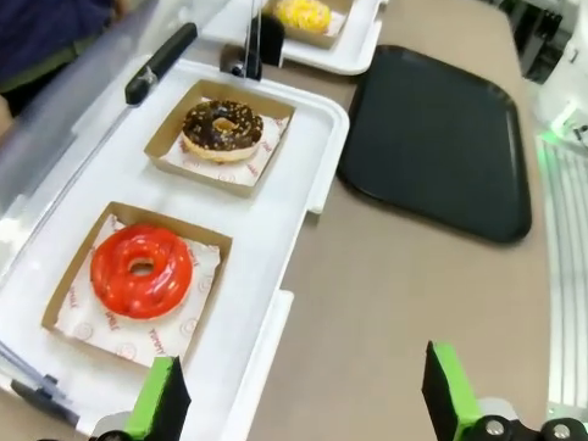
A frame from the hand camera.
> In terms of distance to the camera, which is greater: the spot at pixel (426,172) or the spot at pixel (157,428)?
The spot at pixel (426,172), I'd say.
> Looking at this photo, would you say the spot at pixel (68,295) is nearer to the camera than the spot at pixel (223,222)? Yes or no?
yes
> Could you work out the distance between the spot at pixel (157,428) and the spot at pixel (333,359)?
That's roughly 0.295 m.
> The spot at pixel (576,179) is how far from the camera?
The camera is 0.776 m from the spot at pixel (576,179).
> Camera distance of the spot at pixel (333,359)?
Estimated at 0.383 m.
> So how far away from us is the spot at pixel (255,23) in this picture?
That's 0.486 m.
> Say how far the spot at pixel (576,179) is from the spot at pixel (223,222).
They're about 0.735 m apart.
